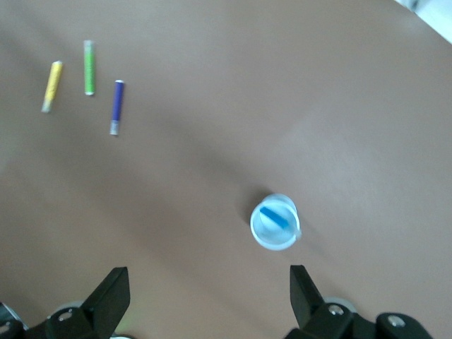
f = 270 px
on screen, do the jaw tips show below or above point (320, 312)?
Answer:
above
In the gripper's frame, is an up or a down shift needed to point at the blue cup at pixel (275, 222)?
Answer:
down
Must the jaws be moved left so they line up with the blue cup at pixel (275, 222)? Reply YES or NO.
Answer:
NO
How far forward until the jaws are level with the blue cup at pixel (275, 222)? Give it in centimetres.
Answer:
40.8 centimetres
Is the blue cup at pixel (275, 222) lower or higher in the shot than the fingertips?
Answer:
higher
